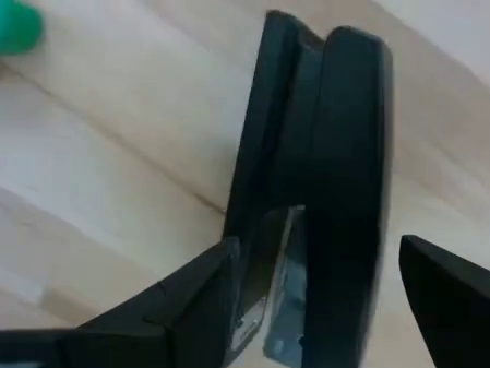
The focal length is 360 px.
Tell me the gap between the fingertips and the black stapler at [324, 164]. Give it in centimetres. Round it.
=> 3cm.
